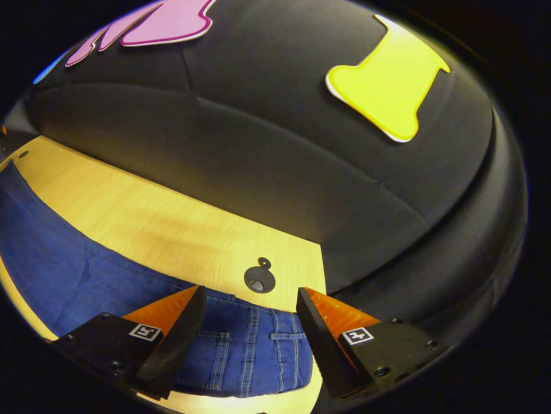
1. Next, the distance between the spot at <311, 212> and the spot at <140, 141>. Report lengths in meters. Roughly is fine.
0.36 m.
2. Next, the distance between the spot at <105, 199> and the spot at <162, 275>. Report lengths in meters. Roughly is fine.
0.23 m.
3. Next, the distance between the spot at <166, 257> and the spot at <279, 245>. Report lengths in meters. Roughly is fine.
0.22 m.
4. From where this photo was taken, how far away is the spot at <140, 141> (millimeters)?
238 mm.
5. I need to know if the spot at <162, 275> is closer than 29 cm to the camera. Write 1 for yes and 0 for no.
1
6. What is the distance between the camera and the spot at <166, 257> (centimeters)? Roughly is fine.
24 cm.
